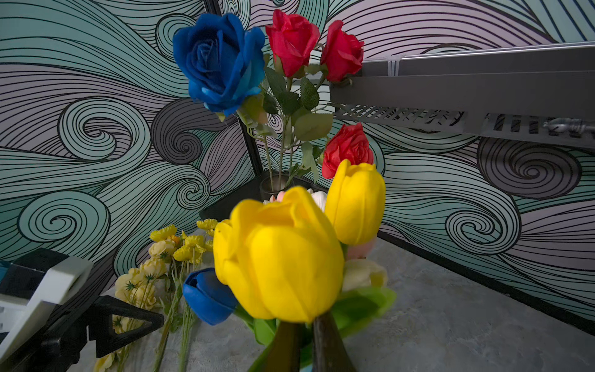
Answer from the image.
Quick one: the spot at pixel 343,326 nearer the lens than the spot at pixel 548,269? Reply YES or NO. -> YES
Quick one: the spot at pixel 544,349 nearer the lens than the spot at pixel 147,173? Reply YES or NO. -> YES
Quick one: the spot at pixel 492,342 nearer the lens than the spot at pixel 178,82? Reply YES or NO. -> YES
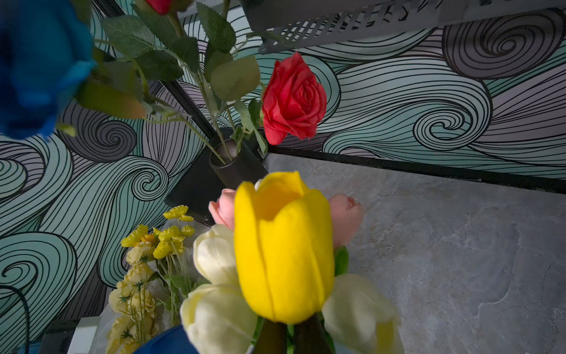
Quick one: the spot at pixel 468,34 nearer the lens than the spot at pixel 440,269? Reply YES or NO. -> YES
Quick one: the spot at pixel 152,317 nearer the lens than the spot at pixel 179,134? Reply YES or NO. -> YES
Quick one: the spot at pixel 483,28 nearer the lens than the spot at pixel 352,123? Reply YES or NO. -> YES
